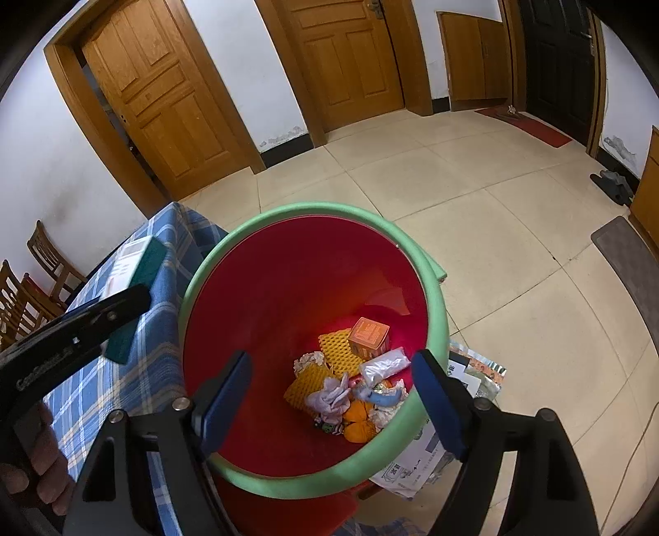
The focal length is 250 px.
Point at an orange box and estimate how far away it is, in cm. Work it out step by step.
Pixel: (368, 336)
Edge pixels: (349, 333), (387, 347)
Span in pixels = sqrt((387 - 349)^2 + (347 - 333)^2) = 40 px
Real span ≈ 5.8 cm
Distance = focal length * real span / span in pixels = 250 * 5.8 / 40 = 36.2 cm
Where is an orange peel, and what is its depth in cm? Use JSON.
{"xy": [356, 425], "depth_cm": 30.2}
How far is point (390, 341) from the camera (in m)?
0.359
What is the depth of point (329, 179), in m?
1.242
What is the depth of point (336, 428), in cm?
31.8
